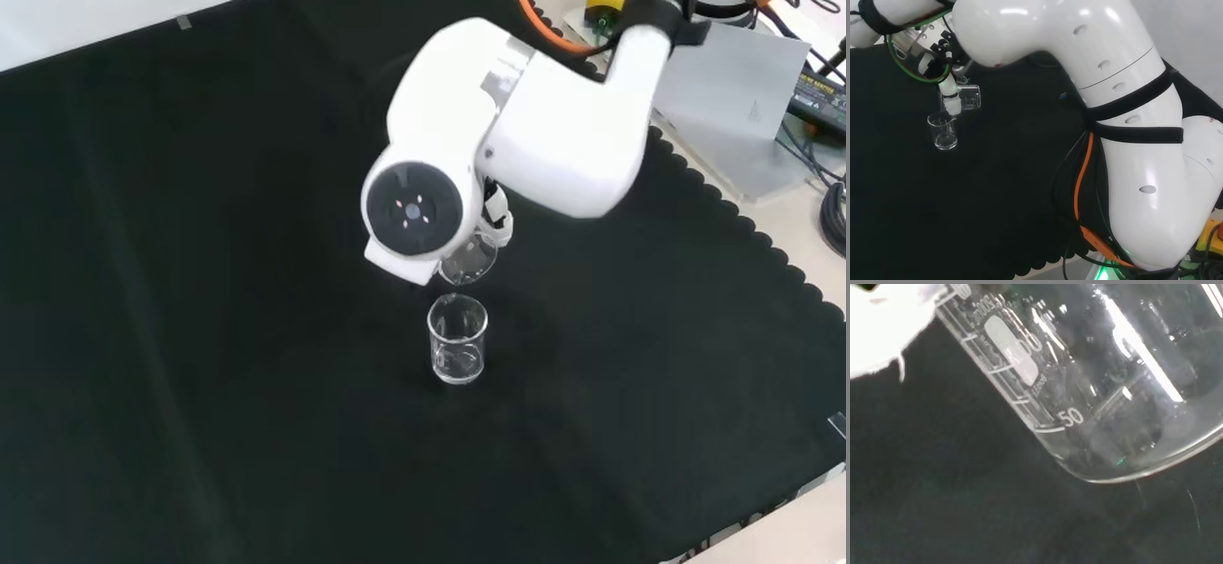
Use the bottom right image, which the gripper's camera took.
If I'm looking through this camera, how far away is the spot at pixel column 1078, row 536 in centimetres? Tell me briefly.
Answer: Roughly 30.0 centimeters.
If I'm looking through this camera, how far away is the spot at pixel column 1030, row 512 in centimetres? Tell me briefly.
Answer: Roughly 29.2 centimeters.
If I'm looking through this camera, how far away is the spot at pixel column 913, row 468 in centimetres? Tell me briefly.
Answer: Roughly 27.5 centimeters.
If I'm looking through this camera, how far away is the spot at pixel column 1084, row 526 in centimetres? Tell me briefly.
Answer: Roughly 30.2 centimeters.
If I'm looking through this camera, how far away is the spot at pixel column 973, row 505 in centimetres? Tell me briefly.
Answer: Roughly 28.3 centimeters.
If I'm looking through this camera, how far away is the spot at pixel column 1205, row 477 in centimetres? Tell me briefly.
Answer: Roughly 32.7 centimeters.
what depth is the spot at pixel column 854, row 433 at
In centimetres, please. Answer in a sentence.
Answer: I'd say 26.7 centimeters.
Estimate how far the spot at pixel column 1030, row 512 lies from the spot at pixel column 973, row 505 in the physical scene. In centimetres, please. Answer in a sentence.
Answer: It comes to 3.2 centimeters.
